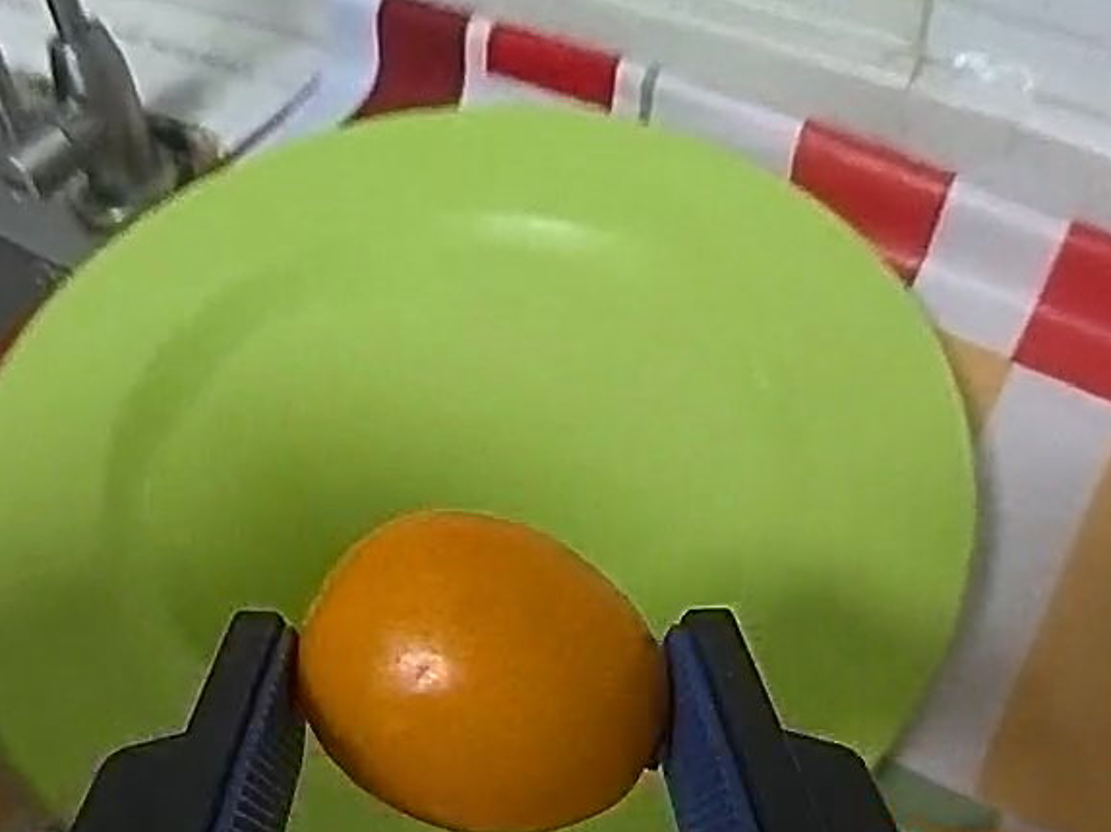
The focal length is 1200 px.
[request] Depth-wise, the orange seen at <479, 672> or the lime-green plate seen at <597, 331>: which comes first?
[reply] Of the lime-green plate seen at <597, 331> and the orange seen at <479, 672>, the one nearer the lens is the orange.
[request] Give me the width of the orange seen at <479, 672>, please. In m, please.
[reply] The span of the orange seen at <479, 672> from edge to edge is 0.04 metres.
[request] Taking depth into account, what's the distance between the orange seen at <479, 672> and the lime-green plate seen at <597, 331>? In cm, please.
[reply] The Euclidean distance from the orange seen at <479, 672> to the lime-green plate seen at <597, 331> measures 18 centimetres.
